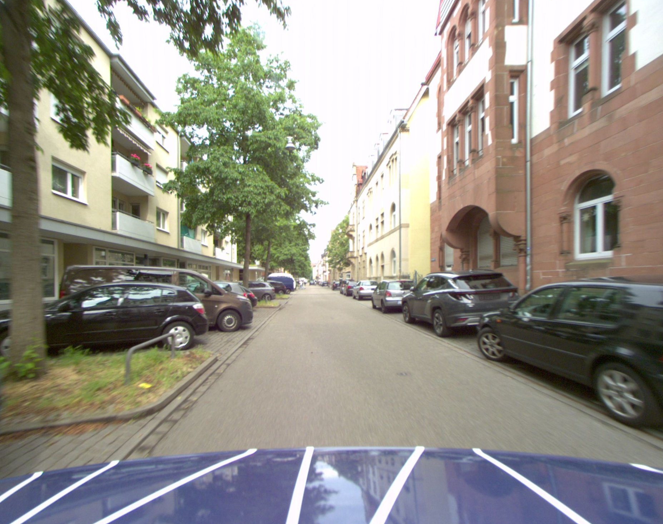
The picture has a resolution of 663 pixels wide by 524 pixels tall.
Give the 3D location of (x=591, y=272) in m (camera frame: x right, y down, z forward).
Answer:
(6.04, 0.28, 8.06)

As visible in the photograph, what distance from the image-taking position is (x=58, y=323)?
5.45 metres

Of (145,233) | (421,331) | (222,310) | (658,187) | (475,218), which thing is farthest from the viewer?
(145,233)

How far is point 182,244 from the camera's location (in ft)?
78.5

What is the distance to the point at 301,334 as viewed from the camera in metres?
9.79

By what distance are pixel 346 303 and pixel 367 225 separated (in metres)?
18.3

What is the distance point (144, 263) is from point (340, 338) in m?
15.3

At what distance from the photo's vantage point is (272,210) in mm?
14727

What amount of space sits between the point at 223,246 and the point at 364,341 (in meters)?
30.6

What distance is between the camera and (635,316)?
3306mm

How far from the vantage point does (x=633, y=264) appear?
23.2 ft

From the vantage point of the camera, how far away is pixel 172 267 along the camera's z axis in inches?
874

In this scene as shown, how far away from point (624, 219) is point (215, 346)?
954 cm

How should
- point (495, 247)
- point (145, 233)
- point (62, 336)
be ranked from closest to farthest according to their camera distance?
1. point (62, 336)
2. point (495, 247)
3. point (145, 233)

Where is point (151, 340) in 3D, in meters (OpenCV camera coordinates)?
(-3.70, 1.60, 6.29)

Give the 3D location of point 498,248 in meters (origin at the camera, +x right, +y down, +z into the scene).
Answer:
(5.90, -0.44, 12.13)

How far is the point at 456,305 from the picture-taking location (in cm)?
765

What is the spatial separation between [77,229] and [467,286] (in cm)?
1264

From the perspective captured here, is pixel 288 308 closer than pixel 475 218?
No

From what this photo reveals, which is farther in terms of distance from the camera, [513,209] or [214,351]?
[513,209]

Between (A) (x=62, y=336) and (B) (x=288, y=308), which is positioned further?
(B) (x=288, y=308)

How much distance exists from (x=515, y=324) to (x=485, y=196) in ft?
22.2

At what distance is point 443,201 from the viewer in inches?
552
